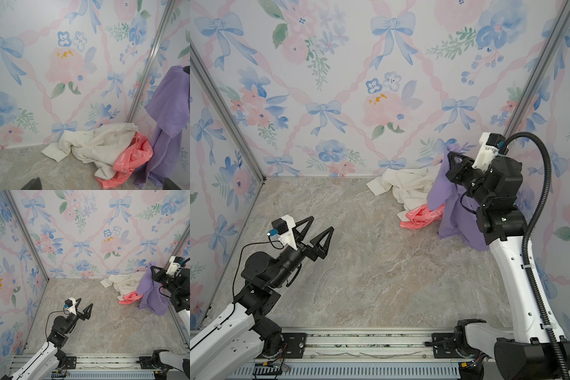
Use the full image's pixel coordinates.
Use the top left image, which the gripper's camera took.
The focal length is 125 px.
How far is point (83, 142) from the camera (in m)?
0.593
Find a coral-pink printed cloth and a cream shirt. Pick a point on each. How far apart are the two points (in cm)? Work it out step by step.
Coral-pink printed cloth: at (131, 161), depth ≈ 47.1 cm
Cream shirt: at (95, 145), depth ≈ 59.2 cm
Difference across the image ≈ 14.6 cm
Depth difference = 59.2 - 47.1 = 12.1 cm
Total distance = √(difference across the image² + depth difference²) = √(14.6² + 12.1²) = 19.0 cm
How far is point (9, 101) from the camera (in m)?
0.490
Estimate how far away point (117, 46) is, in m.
0.695
